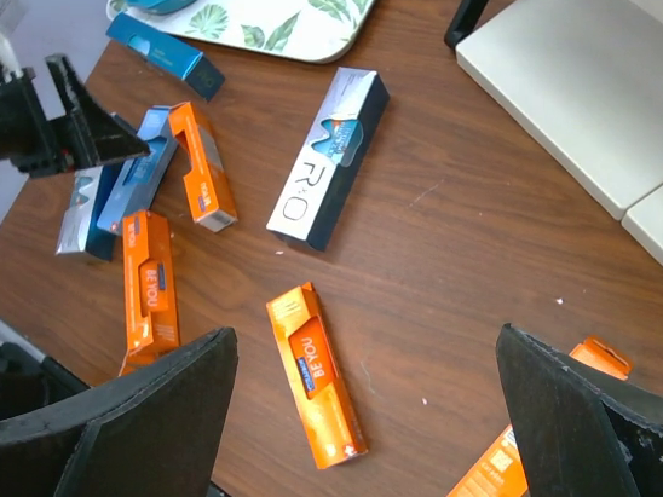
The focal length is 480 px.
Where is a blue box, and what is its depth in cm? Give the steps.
Position in the image: (186, 63)
Edges: (157, 67), (176, 38)
Span in pixels = sqrt((176 - 157)^2 + (67 - 38)^2) = 35 px
True span: about 4.2 cm
Depth = focal length * true span / span in pixels = 480 * 4.2 / 35 = 57.6 cm
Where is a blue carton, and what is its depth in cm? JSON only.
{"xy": [82, 240], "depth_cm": 55.0}
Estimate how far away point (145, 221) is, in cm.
52.9
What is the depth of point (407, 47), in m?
0.519
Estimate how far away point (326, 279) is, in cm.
47.3
